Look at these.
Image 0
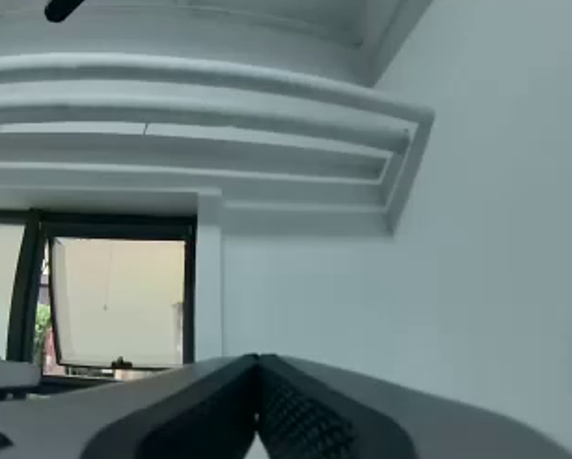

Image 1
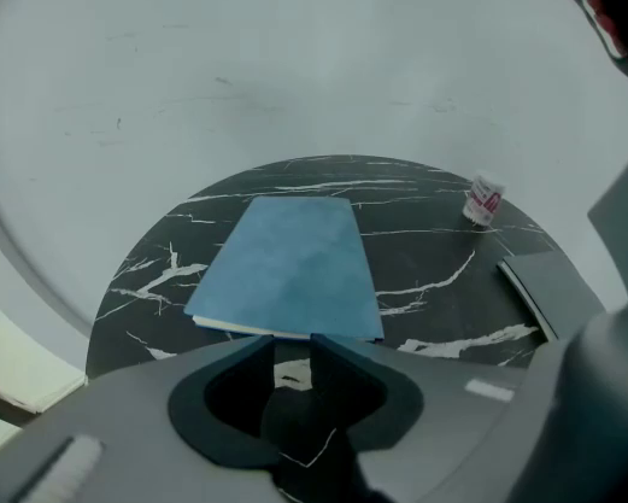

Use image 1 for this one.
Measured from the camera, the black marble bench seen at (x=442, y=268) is 0.2 m away.
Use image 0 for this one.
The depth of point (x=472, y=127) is 1.0 m.
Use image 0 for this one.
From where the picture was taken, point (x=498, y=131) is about 0.9 m away.
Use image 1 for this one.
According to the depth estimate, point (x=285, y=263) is 0.2 m from the camera.
